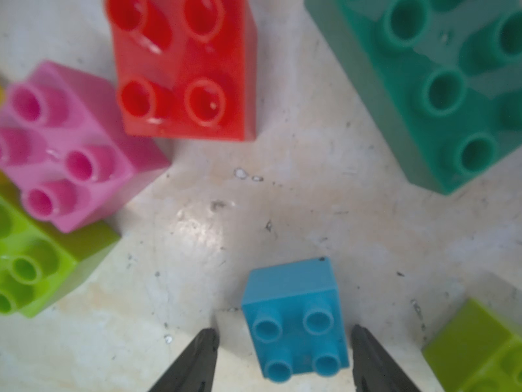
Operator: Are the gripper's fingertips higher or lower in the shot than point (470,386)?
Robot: higher
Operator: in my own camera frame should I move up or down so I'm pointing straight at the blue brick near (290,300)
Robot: up
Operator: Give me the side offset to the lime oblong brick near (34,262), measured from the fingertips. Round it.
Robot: 0.07 meters left
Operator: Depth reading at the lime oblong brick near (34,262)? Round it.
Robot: 0.06 meters
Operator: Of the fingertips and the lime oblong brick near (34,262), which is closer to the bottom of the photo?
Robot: the fingertips
